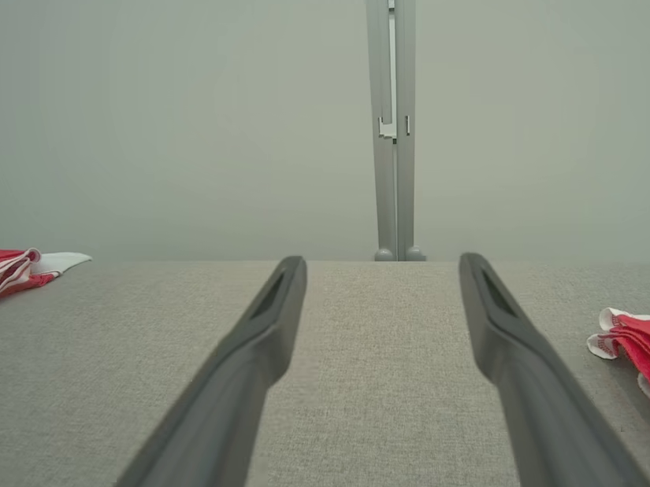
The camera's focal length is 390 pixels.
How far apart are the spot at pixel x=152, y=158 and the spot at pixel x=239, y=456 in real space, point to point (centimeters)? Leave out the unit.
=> 83.3
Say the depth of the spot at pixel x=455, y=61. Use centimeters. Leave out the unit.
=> 62.6
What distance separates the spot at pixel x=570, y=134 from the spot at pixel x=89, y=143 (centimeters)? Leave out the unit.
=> 92.0
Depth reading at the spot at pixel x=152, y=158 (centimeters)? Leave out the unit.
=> 80.7
